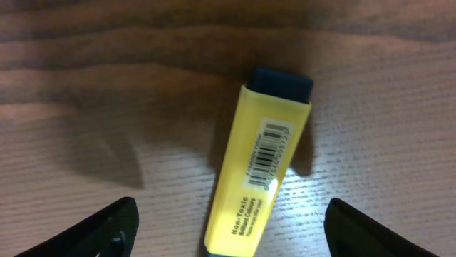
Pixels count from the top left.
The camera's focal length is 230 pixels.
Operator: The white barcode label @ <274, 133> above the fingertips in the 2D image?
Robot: Yes.
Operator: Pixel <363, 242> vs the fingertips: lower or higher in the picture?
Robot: In the picture, pixel <363, 242> appears lower than the fingertips.
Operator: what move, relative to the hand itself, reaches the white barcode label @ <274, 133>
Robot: Right: 17 millimeters; up: 35 millimeters; forward: 1 millimeter.
